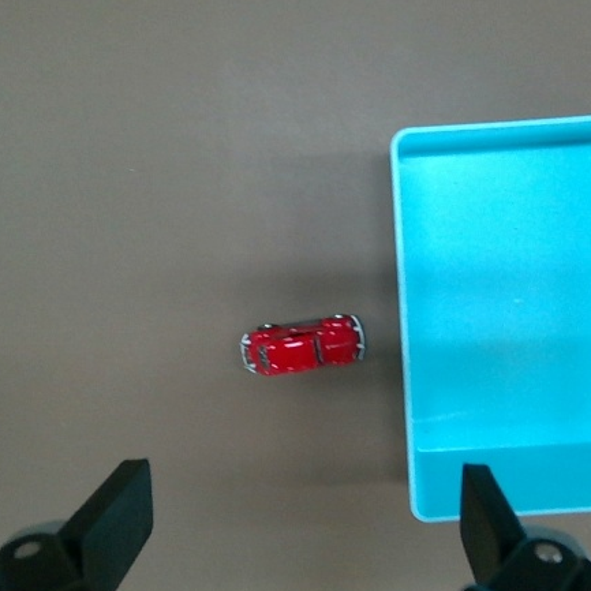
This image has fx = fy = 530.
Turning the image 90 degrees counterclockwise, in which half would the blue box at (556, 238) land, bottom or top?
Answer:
top
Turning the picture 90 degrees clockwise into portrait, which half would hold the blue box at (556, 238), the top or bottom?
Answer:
bottom
